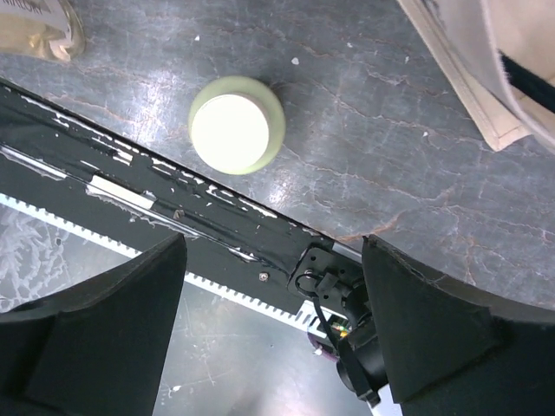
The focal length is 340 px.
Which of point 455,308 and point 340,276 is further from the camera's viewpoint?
point 340,276

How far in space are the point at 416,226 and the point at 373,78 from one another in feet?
0.579

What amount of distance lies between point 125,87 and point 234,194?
157 mm

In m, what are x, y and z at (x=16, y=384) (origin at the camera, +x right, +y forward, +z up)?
(-0.044, 0.056, -0.029)

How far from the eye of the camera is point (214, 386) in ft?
1.547

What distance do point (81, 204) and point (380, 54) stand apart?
1.175 ft

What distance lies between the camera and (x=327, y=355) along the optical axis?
45.2cm

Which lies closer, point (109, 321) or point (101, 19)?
point (109, 321)

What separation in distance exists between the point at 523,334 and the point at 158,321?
0.333 feet

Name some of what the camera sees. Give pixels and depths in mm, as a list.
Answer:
- olive-green bottle (236, 124): 204 mm

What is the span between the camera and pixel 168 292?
0.410ft

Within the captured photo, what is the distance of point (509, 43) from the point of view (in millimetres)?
331

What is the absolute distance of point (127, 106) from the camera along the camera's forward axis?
34.8cm

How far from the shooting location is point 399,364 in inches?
4.25

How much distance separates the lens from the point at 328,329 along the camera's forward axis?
38.0 cm

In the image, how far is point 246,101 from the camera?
7.91 inches

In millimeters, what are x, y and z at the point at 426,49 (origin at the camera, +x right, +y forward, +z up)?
(148, 332, 158)

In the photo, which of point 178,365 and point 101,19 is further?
point 178,365
